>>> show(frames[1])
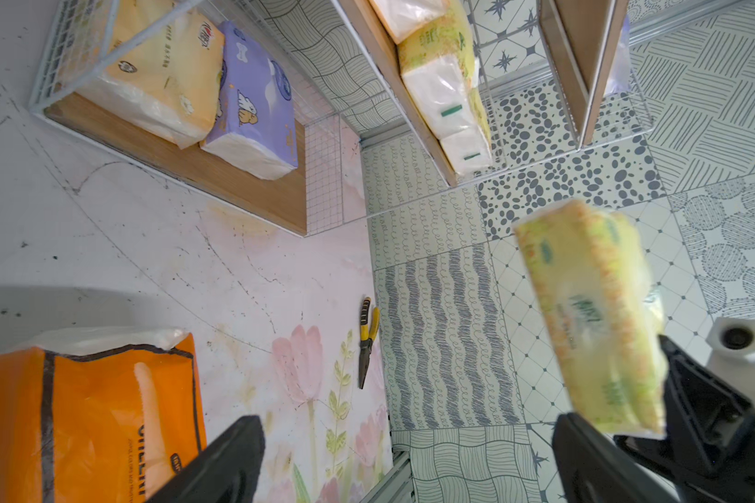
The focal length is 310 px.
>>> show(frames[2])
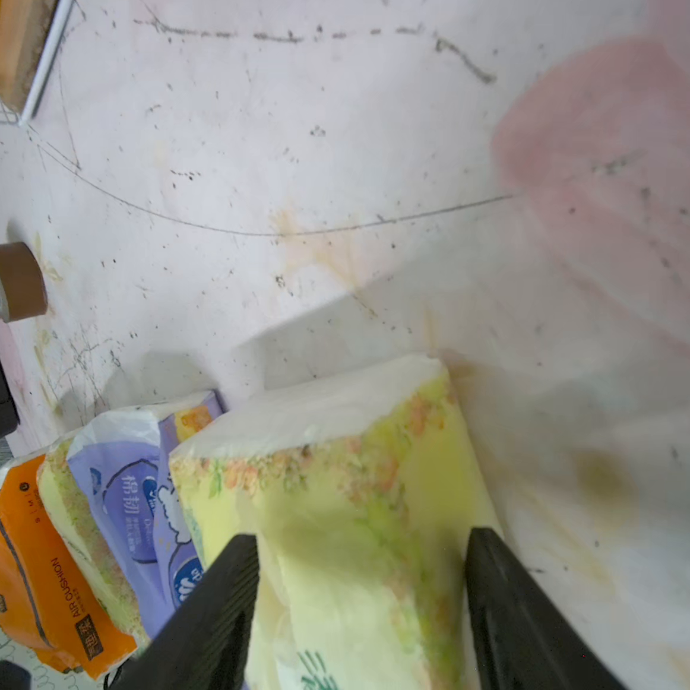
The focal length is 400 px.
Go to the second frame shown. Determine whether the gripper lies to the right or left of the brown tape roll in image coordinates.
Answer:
Right
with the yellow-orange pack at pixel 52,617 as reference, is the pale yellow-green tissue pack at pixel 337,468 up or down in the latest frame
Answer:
Up
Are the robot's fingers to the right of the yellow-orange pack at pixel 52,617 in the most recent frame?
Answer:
Yes
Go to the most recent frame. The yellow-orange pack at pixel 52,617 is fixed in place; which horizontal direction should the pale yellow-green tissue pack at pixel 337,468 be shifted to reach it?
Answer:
Left
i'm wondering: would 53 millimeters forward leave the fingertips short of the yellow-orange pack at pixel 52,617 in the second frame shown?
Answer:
Yes
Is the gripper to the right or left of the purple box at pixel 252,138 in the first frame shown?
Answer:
Right
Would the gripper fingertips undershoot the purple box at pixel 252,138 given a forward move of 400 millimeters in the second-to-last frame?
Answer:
No
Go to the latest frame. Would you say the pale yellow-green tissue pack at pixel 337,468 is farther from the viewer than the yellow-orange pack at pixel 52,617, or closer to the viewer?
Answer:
Closer
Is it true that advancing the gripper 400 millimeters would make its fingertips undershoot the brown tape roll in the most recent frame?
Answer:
No
